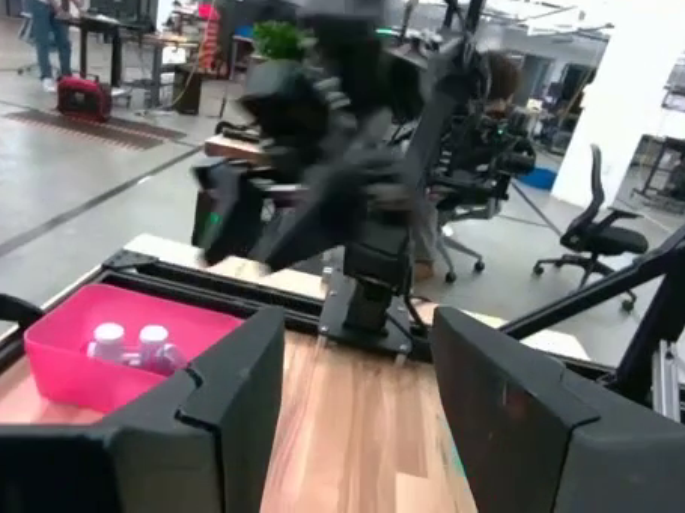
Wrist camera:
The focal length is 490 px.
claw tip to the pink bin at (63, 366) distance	43 cm.
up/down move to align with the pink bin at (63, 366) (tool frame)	Down by 20 cm.
